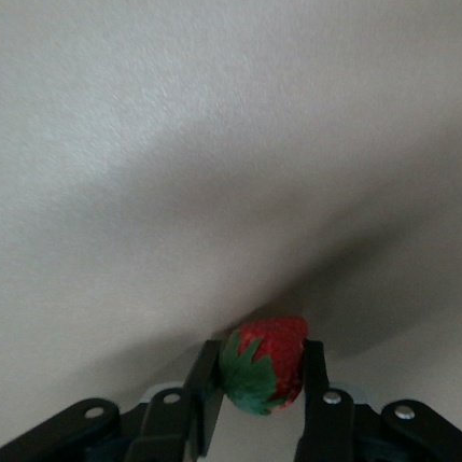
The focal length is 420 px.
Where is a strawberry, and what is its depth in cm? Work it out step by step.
Location: (261, 354)
Edge pixels: (263, 319), (263, 414)
Size in the image = 414 - 319 = 95 px
Actual size ~ 3.1 cm
Depth = focal length * actual size / size in the image = 420 * 3.1 / 95 = 13.7 cm
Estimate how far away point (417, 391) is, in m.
0.176
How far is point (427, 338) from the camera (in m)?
0.174
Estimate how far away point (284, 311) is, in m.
0.163
